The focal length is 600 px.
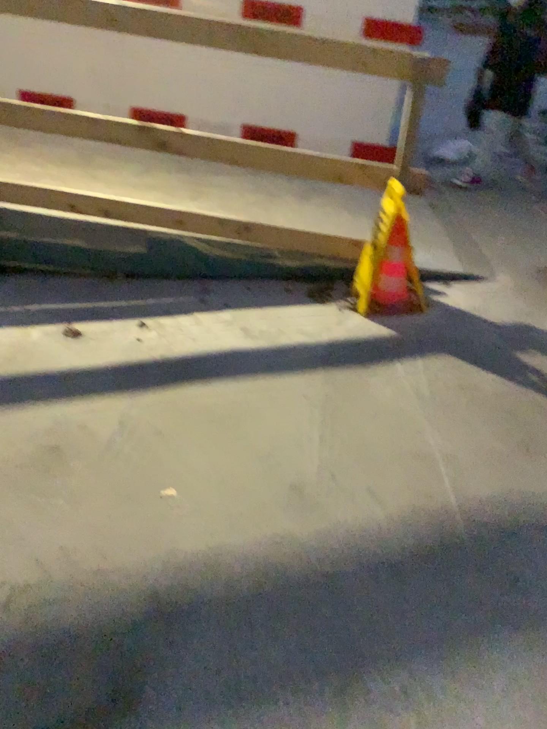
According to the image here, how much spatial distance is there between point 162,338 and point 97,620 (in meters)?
1.49

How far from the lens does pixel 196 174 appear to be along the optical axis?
431cm

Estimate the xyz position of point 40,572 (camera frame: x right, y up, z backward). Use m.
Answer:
(-0.67, -0.62, -1.72)

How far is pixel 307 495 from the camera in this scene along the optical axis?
195cm

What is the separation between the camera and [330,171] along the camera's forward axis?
3211 millimetres

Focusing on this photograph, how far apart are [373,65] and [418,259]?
113 centimetres

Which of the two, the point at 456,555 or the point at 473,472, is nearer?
the point at 456,555

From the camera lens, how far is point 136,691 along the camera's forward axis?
4.76 ft

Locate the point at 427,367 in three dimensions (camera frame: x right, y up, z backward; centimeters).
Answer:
(67, -5, -260)

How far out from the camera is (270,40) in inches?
111

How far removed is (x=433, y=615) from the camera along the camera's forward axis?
157cm

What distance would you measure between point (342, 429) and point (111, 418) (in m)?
0.90

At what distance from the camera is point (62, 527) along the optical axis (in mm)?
1869

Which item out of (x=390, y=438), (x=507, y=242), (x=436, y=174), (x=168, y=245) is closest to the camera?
(x=390, y=438)

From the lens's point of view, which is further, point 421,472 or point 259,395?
point 259,395

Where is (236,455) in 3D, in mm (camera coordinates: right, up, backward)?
(-127, -351, -2129)

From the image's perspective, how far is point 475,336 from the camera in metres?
2.84

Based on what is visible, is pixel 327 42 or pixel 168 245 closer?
pixel 327 42

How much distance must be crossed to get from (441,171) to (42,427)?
11.7ft

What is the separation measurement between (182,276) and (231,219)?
0.44 metres

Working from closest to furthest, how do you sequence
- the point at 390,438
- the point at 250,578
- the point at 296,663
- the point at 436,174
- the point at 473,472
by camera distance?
the point at 296,663, the point at 250,578, the point at 473,472, the point at 390,438, the point at 436,174

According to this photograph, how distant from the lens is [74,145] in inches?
168

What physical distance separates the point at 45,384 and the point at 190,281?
3.71ft
